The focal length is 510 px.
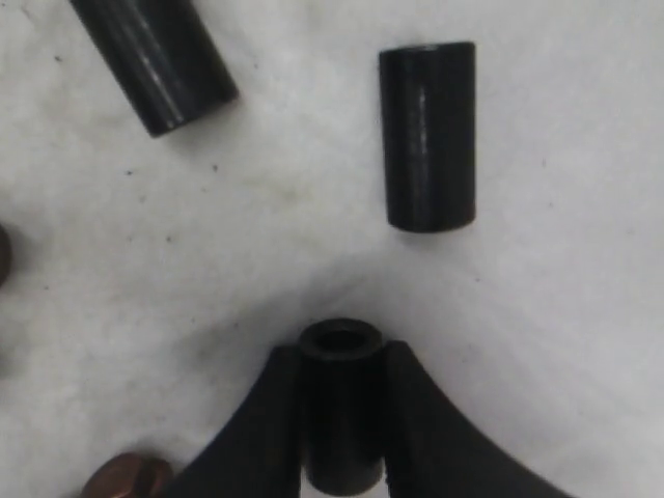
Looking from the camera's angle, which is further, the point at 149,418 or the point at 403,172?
the point at 149,418

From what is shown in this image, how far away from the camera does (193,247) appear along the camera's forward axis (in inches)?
4.03

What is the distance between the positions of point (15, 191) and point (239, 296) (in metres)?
0.046

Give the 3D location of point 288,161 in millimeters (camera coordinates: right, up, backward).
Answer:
(-9, 13, -99)

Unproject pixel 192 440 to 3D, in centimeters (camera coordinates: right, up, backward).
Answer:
(-3.2, -4.9, -11.7)

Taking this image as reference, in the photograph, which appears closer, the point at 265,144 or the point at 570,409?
the point at 265,144

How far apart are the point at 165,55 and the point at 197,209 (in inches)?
1.22

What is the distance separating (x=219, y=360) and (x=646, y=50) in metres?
0.108

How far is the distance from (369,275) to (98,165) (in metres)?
0.058

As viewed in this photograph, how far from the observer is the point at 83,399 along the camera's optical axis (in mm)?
110

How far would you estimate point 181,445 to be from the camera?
11.7cm

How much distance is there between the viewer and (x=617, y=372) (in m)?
0.124

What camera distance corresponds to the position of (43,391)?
0.108 metres

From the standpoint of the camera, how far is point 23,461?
0.372ft

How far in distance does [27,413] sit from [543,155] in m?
0.122

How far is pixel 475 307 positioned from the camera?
0.114m

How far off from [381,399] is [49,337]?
0.069 meters

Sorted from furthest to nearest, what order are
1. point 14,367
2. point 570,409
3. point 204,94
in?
point 570,409 → point 14,367 → point 204,94

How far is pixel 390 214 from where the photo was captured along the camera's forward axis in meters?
0.098

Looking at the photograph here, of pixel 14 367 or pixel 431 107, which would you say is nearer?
pixel 431 107

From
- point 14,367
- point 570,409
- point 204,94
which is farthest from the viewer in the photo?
point 570,409

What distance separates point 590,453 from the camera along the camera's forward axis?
0.430 ft

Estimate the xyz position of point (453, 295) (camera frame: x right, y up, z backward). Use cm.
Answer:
(2.7, -1.5, -11.2)
